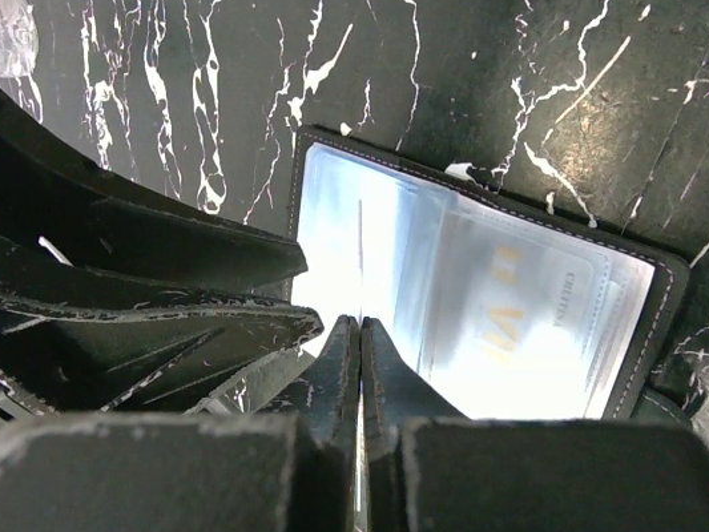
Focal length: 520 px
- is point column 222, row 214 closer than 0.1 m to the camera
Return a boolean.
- false
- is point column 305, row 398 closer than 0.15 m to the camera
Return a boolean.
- true
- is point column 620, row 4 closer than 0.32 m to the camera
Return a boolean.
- true
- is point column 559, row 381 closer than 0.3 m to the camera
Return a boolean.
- true
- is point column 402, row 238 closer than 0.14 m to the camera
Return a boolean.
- false
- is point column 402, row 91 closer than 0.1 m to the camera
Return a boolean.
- false
